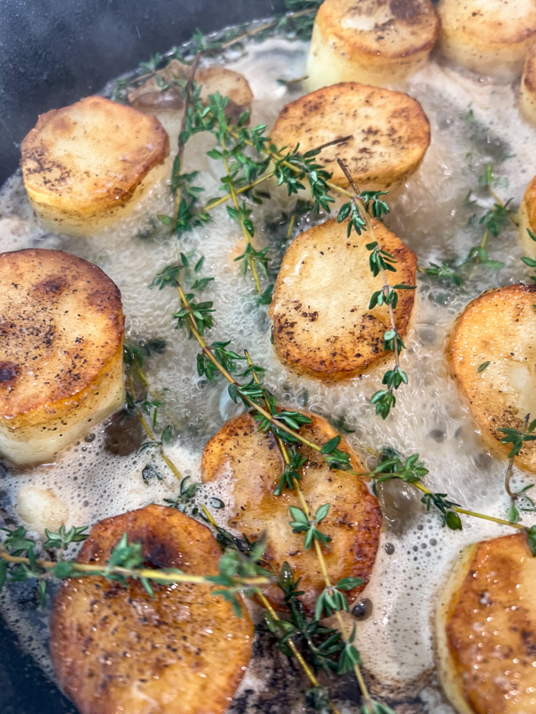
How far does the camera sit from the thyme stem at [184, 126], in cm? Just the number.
23.3
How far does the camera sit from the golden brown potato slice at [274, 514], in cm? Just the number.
18.6
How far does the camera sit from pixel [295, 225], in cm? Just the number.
23.5
